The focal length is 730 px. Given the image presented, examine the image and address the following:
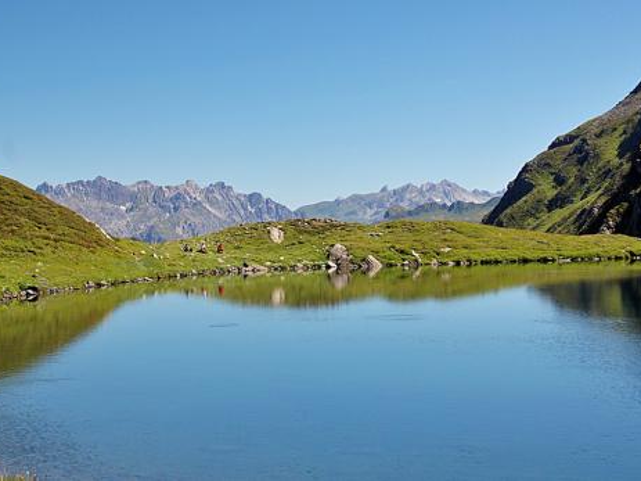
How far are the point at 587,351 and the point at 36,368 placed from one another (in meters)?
37.2

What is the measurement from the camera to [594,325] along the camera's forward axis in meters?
62.9

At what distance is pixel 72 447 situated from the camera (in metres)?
30.3

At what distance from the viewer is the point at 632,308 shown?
73.1 metres

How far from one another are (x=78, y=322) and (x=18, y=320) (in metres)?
5.35

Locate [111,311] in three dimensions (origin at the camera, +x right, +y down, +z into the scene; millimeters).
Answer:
(-22563, 7625, 78748)

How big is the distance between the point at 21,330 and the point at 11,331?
0.99 meters

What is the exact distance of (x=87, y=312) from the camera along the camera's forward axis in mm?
76243

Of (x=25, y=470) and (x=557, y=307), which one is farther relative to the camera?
(x=557, y=307)

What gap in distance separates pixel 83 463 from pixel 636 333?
147ft

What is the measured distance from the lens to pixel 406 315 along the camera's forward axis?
243ft

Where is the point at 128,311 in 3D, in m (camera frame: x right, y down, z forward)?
(-20.97, 7.70, 79.50)

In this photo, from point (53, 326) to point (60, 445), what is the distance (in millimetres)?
37577

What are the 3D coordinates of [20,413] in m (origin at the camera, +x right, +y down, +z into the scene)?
(-14.61, 8.42, 35.46)

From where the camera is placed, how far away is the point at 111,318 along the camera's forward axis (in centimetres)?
7350

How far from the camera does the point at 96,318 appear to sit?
72.7m

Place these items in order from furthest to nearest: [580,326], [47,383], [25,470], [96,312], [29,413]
1. [96,312]
2. [580,326]
3. [47,383]
4. [29,413]
5. [25,470]

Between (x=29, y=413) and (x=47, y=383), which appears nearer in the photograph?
(x=29, y=413)

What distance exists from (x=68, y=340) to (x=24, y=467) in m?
33.3

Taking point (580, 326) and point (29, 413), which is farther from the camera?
point (580, 326)

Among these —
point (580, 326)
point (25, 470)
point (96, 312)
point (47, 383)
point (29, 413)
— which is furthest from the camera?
point (96, 312)

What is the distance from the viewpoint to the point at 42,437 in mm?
31543

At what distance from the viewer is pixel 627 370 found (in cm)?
4361
